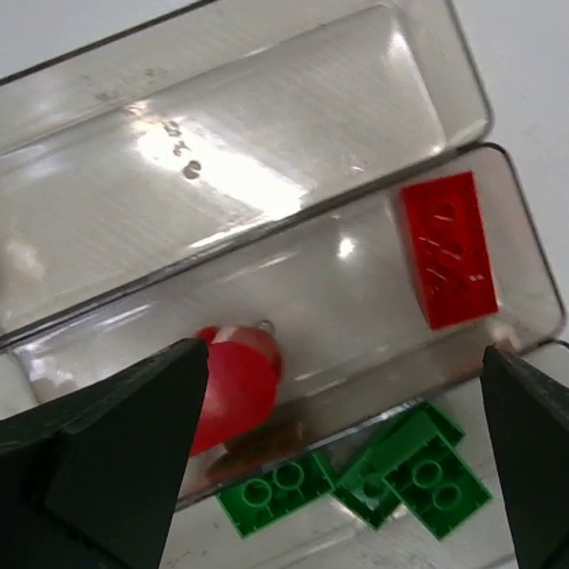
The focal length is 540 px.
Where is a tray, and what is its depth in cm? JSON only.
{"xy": [199, 169], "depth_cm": 24.0}
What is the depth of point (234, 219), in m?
0.243
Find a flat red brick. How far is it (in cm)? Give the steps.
Position in the image: (449, 250)
Endpoints: (432, 179), (463, 323)
Apparent size = sqrt((463 - 432)^2 + (323 - 179)^2) = 147 px
Real size: about 6.4 cm
Distance = focal length * real size / apparent size = 540 * 6.4 / 147 = 23.5 cm
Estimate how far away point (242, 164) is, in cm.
24.1
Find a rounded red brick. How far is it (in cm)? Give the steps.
Position in the image: (236, 381)
Endpoints: (234, 437), (241, 326)
Apparent size = sqrt((241 - 234)^2 + (437 - 326)^2) = 111 px
Real size: about 4.7 cm
Distance = focal length * real size / apparent size = 540 * 4.7 / 111 = 22.9 cm
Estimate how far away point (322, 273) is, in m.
0.251
